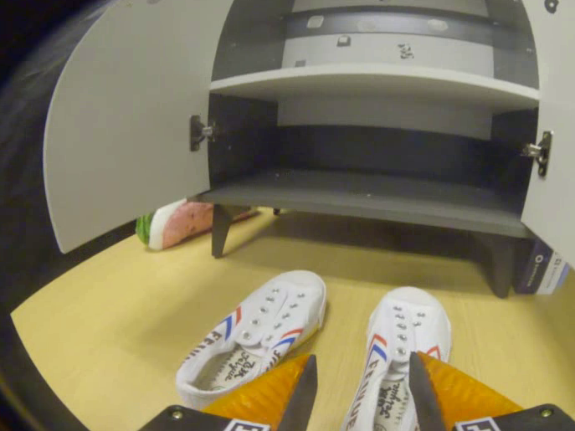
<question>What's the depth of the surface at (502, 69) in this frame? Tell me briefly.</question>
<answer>Its depth is about 0.345 m.</answer>
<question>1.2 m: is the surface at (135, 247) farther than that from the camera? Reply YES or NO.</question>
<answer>NO</answer>
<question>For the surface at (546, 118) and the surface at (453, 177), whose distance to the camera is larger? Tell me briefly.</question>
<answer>the surface at (453, 177)</answer>
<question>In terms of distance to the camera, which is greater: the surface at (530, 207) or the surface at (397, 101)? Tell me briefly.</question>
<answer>It would be the surface at (397, 101).</answer>
